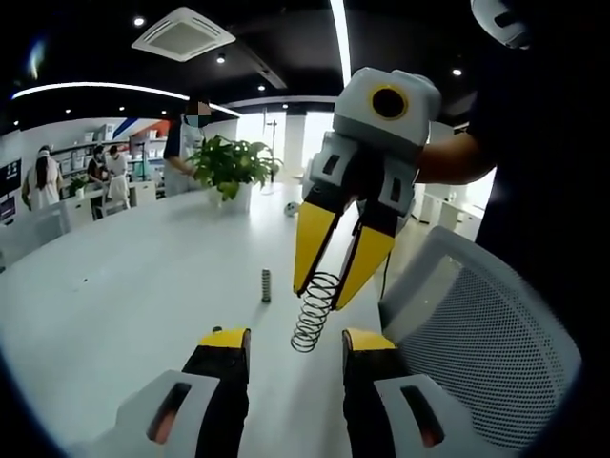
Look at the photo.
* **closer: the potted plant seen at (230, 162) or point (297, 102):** The potted plant seen at (230, 162)
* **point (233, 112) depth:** 486.5 centimetres
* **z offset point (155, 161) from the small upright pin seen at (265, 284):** 310.2 centimetres
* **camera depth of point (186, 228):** 60.4 centimetres
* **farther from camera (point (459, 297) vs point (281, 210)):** Point (281, 210)
